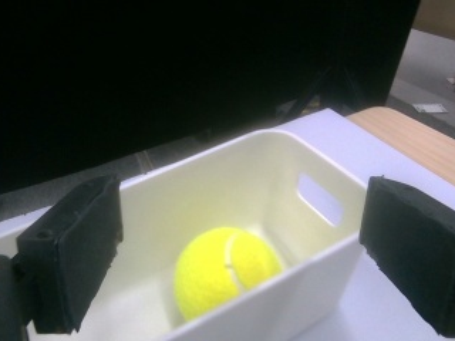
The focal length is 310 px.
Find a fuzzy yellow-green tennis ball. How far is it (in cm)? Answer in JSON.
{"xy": [229, 260], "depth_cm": 17.5}
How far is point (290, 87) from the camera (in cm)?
135.7
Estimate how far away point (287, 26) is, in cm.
115.5
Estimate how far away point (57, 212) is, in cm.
6.0
